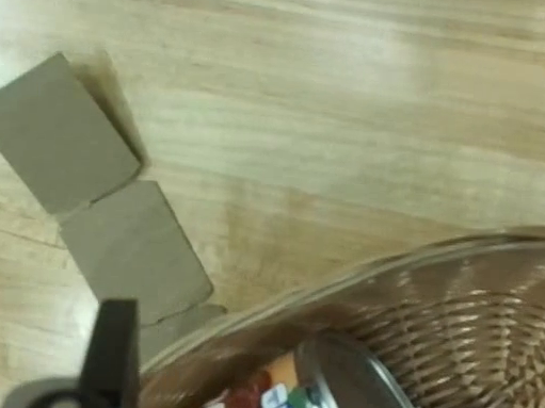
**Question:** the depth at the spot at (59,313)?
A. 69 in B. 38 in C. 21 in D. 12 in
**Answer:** D.

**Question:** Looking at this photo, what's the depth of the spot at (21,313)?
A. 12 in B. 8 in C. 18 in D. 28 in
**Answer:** A.

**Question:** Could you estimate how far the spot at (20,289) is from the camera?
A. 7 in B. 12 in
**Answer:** B.

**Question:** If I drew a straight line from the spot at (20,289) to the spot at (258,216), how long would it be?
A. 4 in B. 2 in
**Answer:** A.

